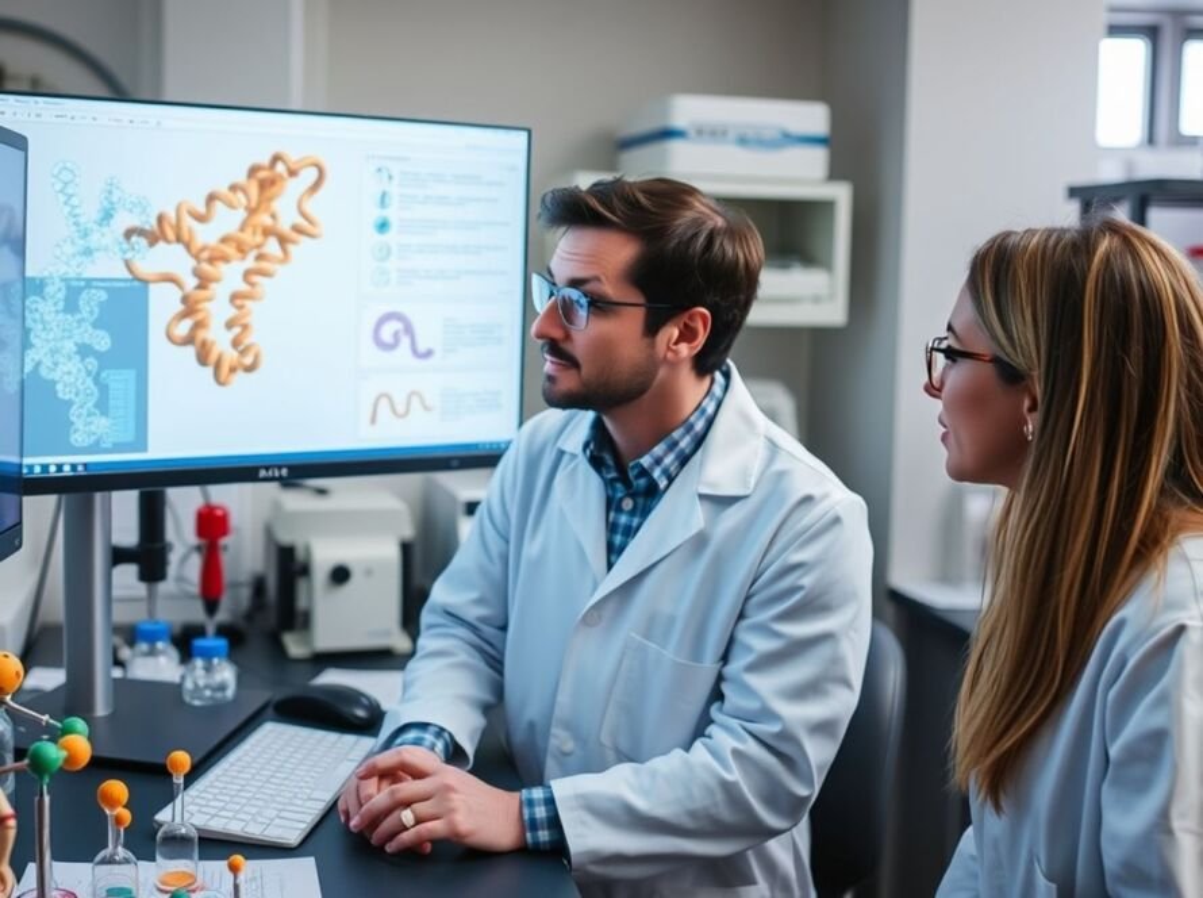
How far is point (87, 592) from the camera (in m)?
1.435
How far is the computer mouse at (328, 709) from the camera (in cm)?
148.0
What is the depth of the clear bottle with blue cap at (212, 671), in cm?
155.4
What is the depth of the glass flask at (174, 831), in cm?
105.5
